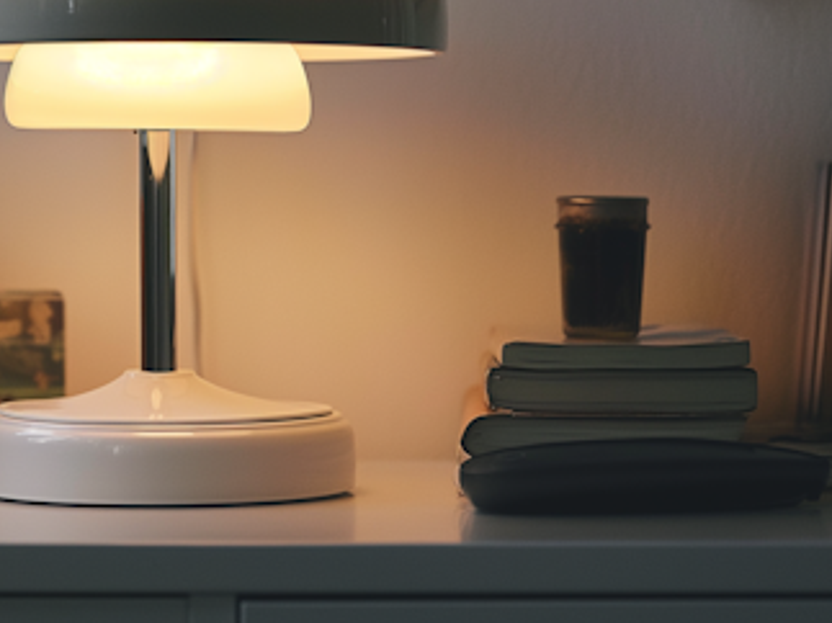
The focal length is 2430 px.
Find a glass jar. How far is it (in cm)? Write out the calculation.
Pixel: (604, 263)
Edge pixels: (601, 196), (604, 338)
Span in pixels = √((604 - 601)² + (338 - 196)²) = 142 px
True span ≈ 7.6 cm
Distance = focal length × true span / span in pixels = 2430 × 7.6 / 142 = 130.1 cm
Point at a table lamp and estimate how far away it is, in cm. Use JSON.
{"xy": [160, 39], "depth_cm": 110.0}
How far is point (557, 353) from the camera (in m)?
1.26
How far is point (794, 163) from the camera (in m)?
1.47
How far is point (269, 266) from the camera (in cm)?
146.9
